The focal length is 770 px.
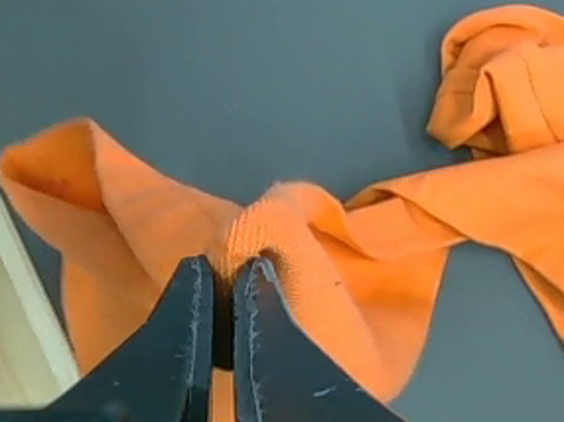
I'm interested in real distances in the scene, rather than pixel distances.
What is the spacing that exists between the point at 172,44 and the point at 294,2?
0.109 meters

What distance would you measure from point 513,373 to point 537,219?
111 millimetres

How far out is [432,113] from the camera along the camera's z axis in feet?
2.013

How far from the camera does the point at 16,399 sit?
49.1cm

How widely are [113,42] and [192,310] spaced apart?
0.509 m

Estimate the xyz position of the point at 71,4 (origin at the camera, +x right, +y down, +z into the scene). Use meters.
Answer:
(-0.166, -0.162, 0.590)

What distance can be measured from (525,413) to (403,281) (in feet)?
0.421

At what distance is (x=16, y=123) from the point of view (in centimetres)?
55.1

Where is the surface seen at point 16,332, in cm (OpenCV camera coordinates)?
(-17.6, 8.0, 50.1)

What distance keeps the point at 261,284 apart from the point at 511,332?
1.585ft

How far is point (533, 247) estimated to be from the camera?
0.558 meters

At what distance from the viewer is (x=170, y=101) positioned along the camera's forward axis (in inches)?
22.90

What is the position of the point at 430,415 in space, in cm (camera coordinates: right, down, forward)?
(10.1, 14.0, 54.3)

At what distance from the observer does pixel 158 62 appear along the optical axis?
590 mm

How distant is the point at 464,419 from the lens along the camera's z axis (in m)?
0.548

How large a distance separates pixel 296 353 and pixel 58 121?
0.497 meters

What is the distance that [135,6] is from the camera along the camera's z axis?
1.970 feet

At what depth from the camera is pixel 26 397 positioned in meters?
0.492
